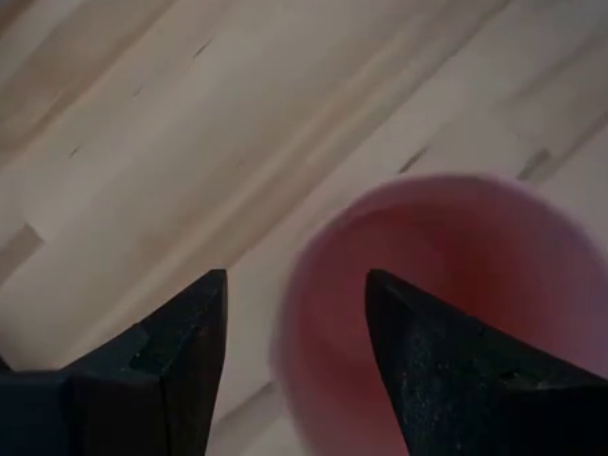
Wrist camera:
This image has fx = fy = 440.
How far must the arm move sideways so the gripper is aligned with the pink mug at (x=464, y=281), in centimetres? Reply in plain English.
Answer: The lateral offset of the pink mug at (x=464, y=281) from the gripper fingertips is 7.8 centimetres to the right.
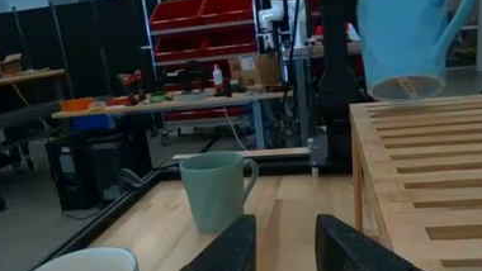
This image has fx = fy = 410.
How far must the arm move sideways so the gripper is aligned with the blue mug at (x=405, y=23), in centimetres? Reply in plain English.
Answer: The lateral offset of the blue mug at (x=405, y=23) from the gripper fingertips is 12.7 centimetres to the right.
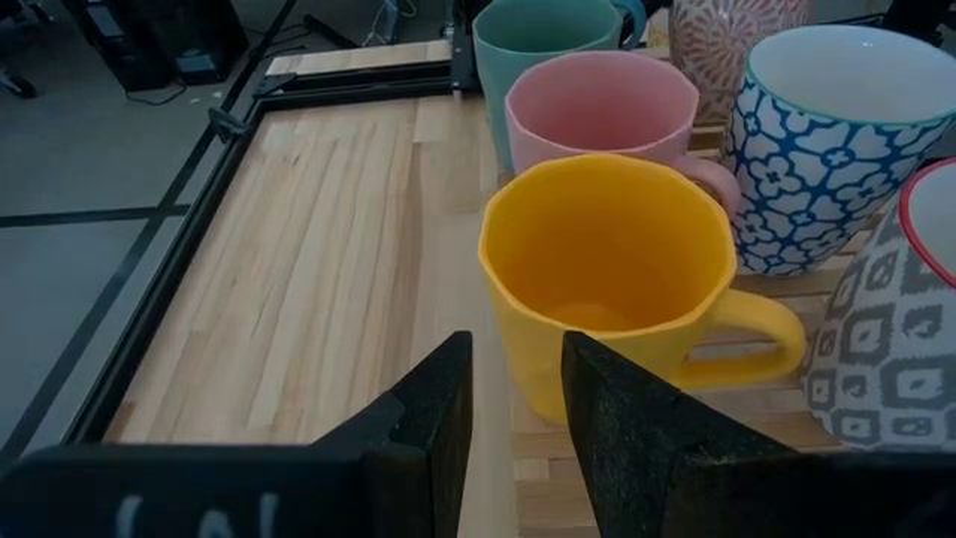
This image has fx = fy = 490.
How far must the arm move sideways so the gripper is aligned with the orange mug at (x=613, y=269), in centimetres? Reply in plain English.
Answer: The lateral offset of the orange mug at (x=613, y=269) from the gripper fingertips is 5.1 centimetres to the right.
